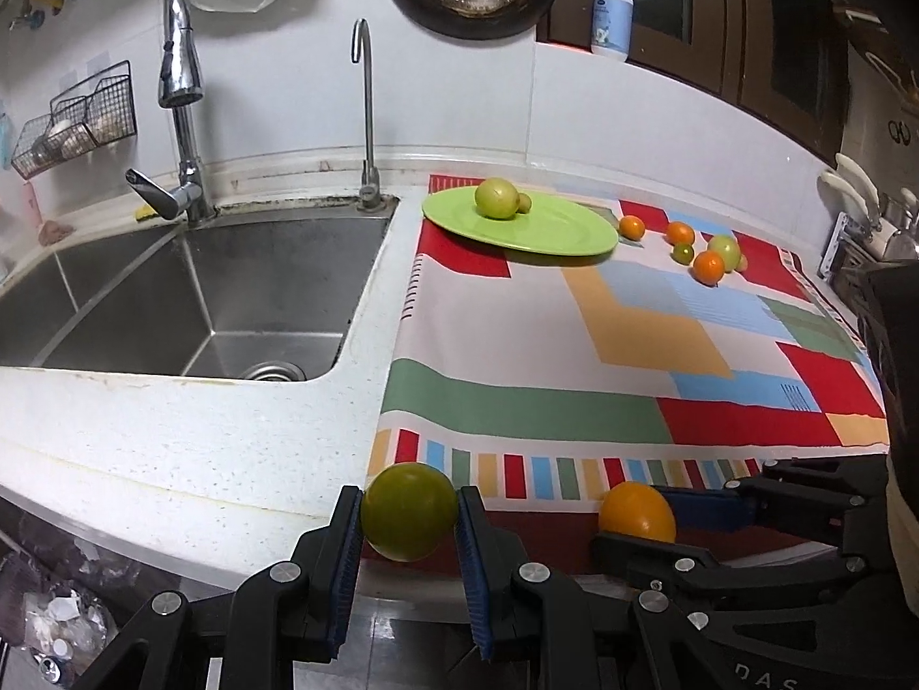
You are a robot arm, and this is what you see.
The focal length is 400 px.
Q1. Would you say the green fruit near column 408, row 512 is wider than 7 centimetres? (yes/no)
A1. no

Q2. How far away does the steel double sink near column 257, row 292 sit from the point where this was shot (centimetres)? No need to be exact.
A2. 57 centimetres

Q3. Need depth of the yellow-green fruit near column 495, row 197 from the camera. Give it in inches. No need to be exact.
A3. 16 inches

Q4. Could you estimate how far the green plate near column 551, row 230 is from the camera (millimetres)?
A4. 406 millimetres

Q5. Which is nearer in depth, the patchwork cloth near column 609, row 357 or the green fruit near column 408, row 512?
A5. the green fruit

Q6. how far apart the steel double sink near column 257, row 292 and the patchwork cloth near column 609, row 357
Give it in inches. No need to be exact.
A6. 20 inches

